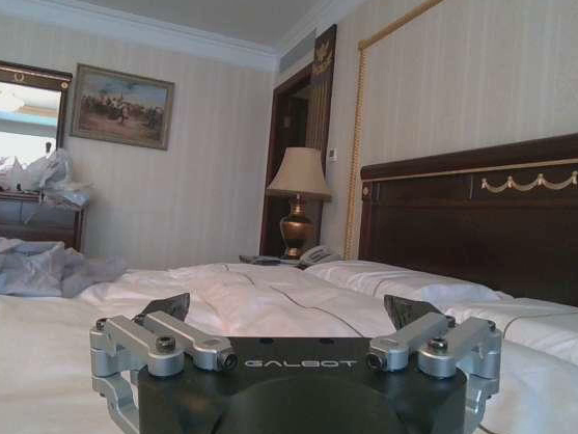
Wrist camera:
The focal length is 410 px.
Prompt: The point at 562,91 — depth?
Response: Roughly 4.5 ft.

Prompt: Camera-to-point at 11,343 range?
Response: Estimated at 2.1 ft.

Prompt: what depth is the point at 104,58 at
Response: 11.0 ft or so.

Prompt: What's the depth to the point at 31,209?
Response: Somewhere near 9.0 ft.

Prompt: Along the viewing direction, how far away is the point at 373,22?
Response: About 8.1 ft.

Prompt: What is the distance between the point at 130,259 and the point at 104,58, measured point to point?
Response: I get 5.7 ft.

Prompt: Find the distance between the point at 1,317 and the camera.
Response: The camera is 2.5 ft from the point at 1,317.

